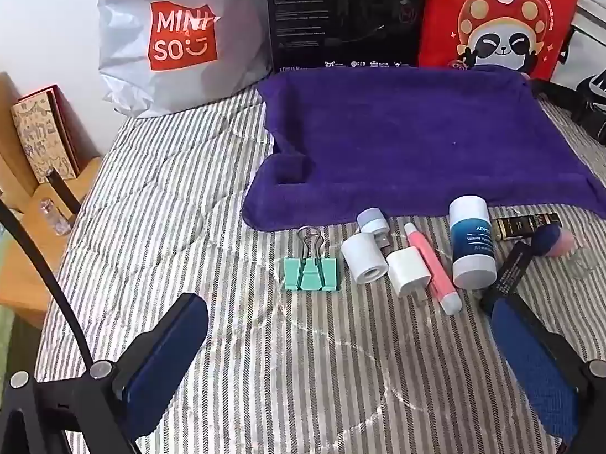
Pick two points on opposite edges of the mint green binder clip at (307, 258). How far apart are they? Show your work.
Physical size: about 4.1 cm
Endpoints: (285, 258), (334, 258)
Size in pixels = 334 - 285 = 49 px
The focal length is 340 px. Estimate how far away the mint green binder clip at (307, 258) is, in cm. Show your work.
Distance from the camera = focal length * physical size / size in pixels = 340 * 4.1 / 49 = 28.4 cm
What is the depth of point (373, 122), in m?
0.393
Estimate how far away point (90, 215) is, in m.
0.300
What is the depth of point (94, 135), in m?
0.586
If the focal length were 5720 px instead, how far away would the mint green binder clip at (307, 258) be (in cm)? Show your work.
Distance from the camera = focal length * physical size / size in pixels = 5720 * 4.1 / 49 = 478.6 cm
